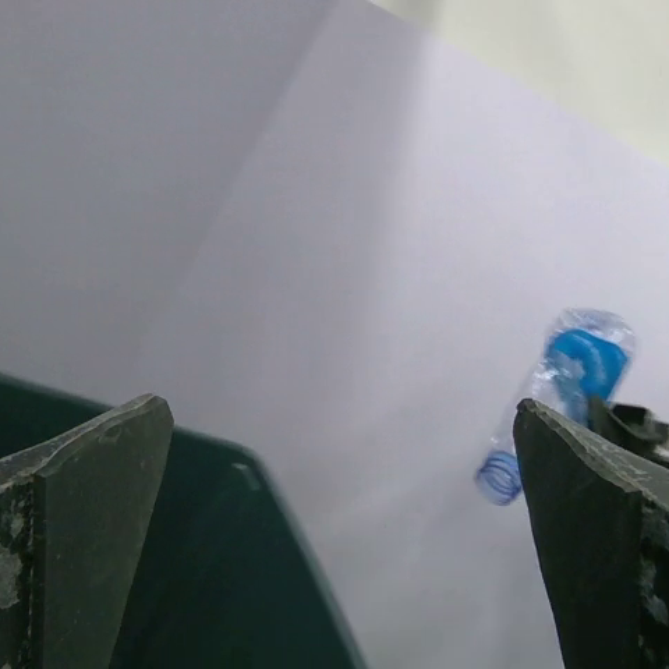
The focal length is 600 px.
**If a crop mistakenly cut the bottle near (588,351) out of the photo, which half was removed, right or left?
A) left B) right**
B

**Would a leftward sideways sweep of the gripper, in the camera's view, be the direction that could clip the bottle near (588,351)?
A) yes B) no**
B

